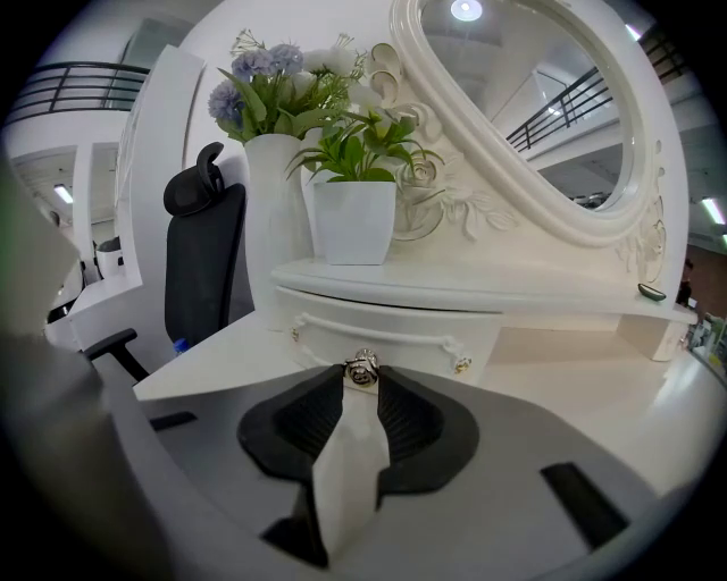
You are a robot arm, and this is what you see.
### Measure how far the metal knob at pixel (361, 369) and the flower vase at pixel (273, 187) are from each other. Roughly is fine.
20 centimetres

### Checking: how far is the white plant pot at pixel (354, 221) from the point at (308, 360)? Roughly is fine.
12 centimetres

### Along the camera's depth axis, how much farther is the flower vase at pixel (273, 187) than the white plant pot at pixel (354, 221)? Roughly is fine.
4 centimetres

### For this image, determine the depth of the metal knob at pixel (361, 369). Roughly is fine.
10 centimetres

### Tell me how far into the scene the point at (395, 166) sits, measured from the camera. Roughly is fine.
17 centimetres

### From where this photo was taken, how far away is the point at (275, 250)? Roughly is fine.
18 centimetres

